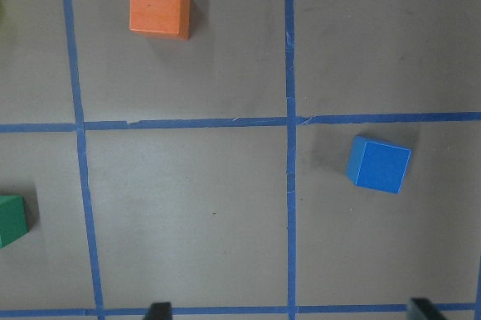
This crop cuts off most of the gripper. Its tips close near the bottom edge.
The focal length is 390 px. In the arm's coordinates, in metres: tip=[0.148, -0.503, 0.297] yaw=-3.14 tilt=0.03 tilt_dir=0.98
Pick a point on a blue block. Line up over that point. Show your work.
Blue block: at (377, 163)
Where the gripper would land: (273, 185)
Gap right in the picture ≈ 0.108 m
Gap up in the picture ≈ 0.030 m
Picture right, in the arm's axes = (cos(yaw), sin(yaw)) = (cos(-3.14), sin(-3.14)) = (-1.000, -0.002)
Picture up, in the arm's axes = (-sin(yaw), cos(yaw)) = (0.002, -1.000)
Move = gap right × picture right + gap up × picture up = 0.108 × (-1.000, -0.002) + 0.030 × (0.002, -1.000) = (-0.108, -0.030) m
New position = tip + move = (0.148, -0.503) + (-0.108, -0.030) = (0.040, -0.533) m
Length of the move = √((-0.108)² + (-0.030)²) = 0.112 m
Lined up to begin with (within 0.02 m)? 0.112 ≥ 0.02, so no
